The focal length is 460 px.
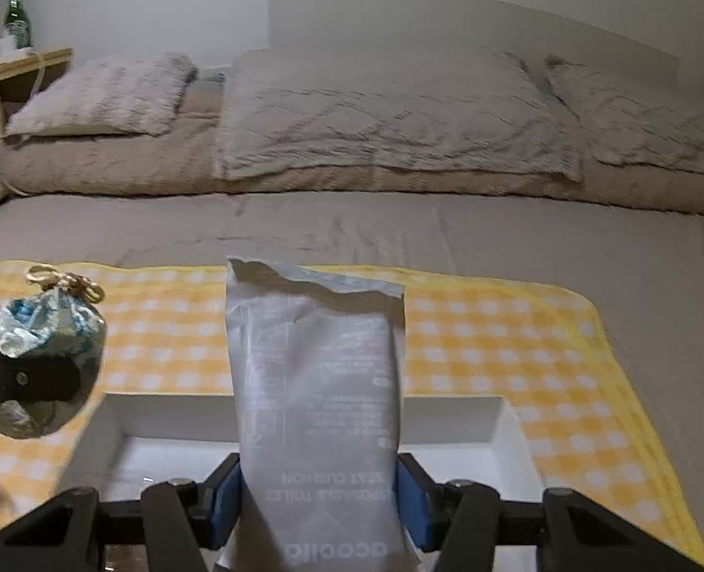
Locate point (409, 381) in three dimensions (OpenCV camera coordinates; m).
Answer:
(0.053, 0.087, 0.410)

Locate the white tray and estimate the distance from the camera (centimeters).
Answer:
(514, 434), 30.3 centimeters

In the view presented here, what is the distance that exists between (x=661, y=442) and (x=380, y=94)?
0.758 metres

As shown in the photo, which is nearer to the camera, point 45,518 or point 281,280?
point 45,518

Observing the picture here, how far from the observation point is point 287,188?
81.3 cm

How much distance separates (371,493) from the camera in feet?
0.378

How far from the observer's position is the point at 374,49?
3.155 feet

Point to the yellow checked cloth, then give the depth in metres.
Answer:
[529,341], 0.464 metres

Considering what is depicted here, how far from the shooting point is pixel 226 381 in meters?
0.402

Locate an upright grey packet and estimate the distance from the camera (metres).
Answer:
(317, 415), 0.122 metres

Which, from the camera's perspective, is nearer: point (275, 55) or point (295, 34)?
point (275, 55)

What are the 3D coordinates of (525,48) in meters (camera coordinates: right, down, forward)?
(0.460, -0.645, 1.035)

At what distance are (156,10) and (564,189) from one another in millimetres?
1065

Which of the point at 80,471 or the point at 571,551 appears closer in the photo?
the point at 571,551

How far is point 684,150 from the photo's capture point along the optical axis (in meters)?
0.814

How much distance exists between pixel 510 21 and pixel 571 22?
0.181 meters

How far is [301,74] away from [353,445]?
2.964ft

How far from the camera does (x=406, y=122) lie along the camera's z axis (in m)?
0.819

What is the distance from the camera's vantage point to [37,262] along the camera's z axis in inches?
22.80

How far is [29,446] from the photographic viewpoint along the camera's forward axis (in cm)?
31.7
